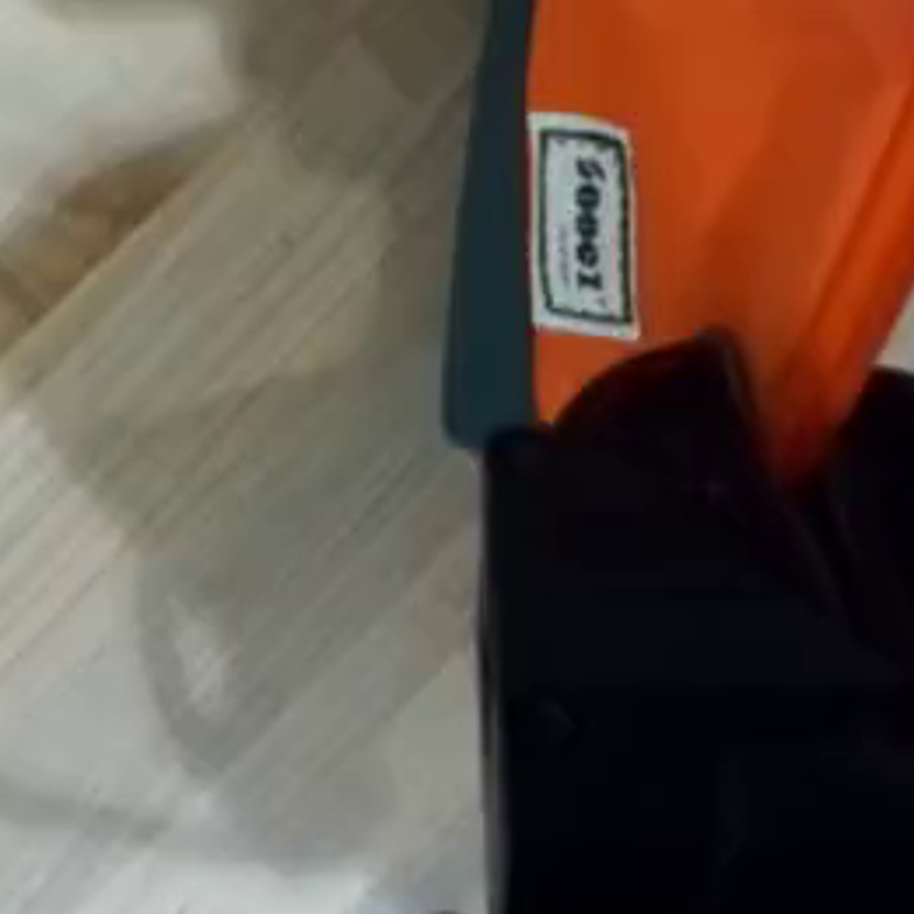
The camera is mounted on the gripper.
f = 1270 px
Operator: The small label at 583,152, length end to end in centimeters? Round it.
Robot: 3 cm
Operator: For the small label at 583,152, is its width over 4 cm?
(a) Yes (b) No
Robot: b
